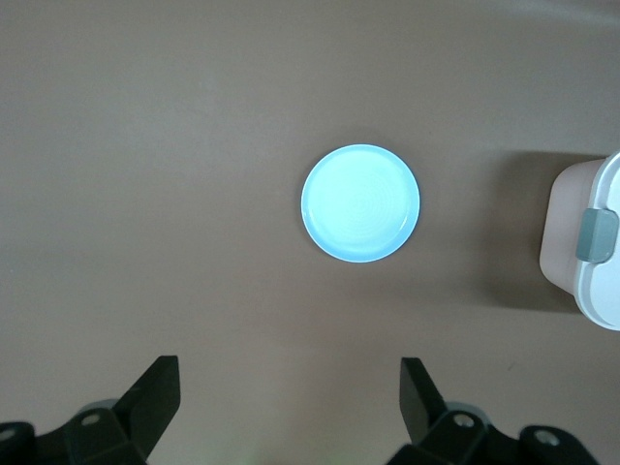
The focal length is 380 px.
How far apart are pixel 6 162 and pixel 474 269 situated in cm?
79.7

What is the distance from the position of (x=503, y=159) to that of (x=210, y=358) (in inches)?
23.33

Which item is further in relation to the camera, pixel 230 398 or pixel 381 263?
pixel 230 398

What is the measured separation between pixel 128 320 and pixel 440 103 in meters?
0.635

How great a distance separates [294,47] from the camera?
57.6 centimetres

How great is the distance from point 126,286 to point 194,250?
5.44 inches

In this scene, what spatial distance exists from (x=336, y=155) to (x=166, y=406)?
49.4cm

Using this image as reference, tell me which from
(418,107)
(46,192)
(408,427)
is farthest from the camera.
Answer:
(46,192)

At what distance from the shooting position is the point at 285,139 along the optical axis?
59.8 cm

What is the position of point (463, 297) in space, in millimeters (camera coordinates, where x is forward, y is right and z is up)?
(627, 252, -102)

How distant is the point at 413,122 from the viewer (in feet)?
1.927

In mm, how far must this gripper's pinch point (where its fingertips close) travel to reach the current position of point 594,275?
461

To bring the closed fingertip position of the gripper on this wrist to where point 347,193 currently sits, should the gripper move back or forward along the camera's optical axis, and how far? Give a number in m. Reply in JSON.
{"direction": "forward", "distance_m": 0.437}

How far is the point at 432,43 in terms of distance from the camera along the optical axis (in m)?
0.568

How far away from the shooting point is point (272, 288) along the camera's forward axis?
63.6 centimetres

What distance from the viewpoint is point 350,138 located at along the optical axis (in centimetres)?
59.4

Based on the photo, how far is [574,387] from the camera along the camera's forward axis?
0.644m

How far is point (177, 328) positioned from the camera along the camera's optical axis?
65.4cm

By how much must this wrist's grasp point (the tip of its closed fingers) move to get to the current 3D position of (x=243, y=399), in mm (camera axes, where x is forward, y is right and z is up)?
(506, -114, -230)

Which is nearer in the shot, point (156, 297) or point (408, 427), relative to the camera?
point (408, 427)

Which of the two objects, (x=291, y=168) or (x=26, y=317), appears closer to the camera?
(x=291, y=168)

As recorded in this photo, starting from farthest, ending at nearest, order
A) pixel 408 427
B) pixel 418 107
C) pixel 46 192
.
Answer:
pixel 46 192
pixel 418 107
pixel 408 427

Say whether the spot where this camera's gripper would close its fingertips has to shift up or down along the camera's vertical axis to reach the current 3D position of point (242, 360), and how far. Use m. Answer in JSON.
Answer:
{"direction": "down", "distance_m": 0.156}

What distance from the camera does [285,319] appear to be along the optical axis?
644 mm

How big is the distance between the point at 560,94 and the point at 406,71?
0.788 ft

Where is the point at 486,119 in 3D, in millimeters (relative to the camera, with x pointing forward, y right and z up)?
(583, 271, 183)

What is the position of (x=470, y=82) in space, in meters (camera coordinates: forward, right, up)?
(0.575, 0.243, 0.238)
